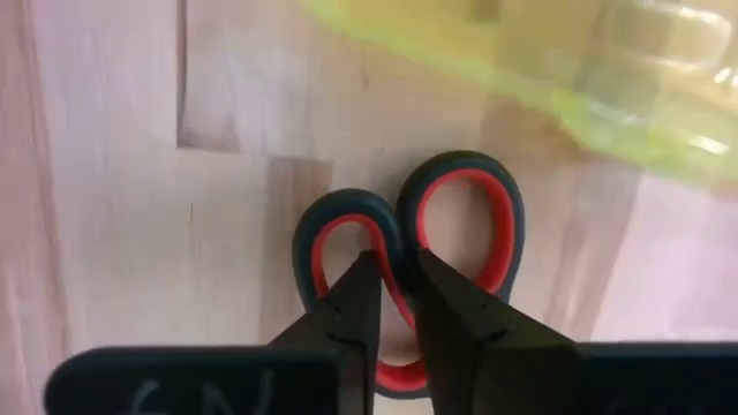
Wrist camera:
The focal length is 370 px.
### How much is the distance from the small scissors located at column 404, row 259 to the point at column 612, row 317 in cm? Round it. Digits only.
9

### am i right that the point at column 612, row 317 is further from camera than the point at column 253, row 102
Write 1 for yes and 0 for no.
1

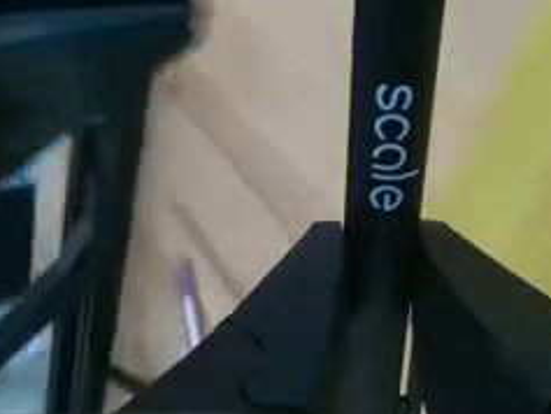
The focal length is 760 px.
### How much is the distance from the point at column 61, row 324 to the point at column 142, row 138 in cm? Round it. Digits only.
17

### am i right that the point at column 61, row 324 is further from camera than the point at column 326, row 387
Write 1 for yes and 0 for no.
1

